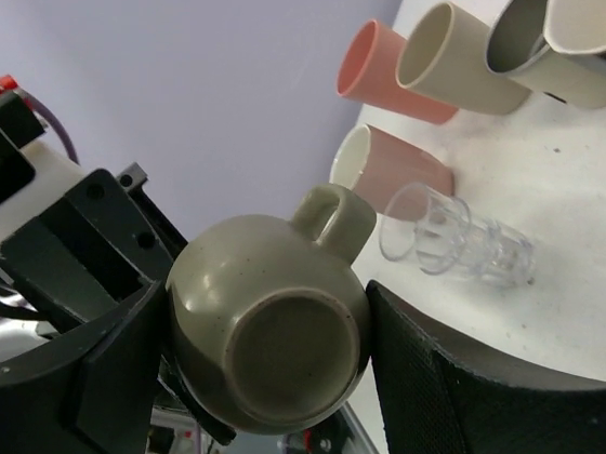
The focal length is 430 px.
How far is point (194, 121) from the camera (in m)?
0.743
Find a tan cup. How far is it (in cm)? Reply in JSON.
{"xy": [440, 66], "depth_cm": 35.1}
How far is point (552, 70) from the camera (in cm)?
28.0
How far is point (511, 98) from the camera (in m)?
0.380
